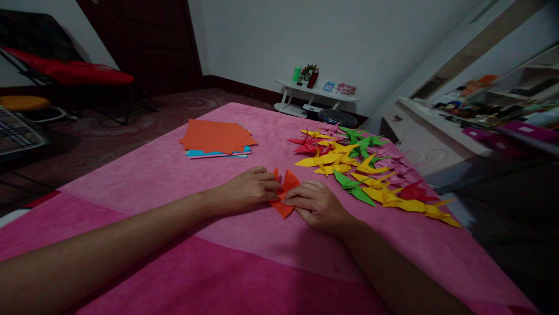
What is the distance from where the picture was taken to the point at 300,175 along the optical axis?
35.0cm

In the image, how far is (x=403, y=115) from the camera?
88.6 cm

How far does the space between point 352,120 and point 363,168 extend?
0.900 metres

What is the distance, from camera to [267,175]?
0.250m

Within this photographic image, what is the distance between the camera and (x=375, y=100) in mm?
1658

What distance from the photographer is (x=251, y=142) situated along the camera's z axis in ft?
1.360

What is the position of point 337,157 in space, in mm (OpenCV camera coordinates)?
(171, 3, 380)

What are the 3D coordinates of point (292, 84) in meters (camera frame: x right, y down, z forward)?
(0.180, -1.092, 1.525)

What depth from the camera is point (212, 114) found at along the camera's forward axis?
0.528 meters

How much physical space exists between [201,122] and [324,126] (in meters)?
0.495

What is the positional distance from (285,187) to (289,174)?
4.4 centimetres

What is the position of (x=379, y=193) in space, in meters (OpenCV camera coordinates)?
(0.252, 0.121, 0.327)

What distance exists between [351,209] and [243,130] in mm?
417

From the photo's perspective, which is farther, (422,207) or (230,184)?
(422,207)

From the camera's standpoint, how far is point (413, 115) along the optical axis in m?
0.782

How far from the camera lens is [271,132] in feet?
1.620

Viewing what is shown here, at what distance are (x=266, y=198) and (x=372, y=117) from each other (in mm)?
2193

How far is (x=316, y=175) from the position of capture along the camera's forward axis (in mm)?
358

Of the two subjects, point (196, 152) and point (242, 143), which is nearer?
point (196, 152)

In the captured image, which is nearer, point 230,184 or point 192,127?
point 230,184

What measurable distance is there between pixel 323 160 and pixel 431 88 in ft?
4.397
